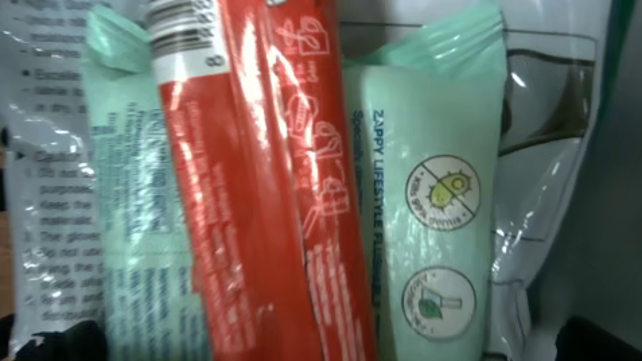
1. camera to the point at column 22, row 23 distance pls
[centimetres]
~9.6 centimetres
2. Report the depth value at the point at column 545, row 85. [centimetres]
~7.8 centimetres
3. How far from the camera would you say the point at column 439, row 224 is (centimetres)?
~7.4 centimetres
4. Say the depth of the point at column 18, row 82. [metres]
~0.097 metres
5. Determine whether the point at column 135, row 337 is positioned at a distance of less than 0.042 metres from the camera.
no
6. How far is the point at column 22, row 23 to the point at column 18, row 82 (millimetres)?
~12 millimetres
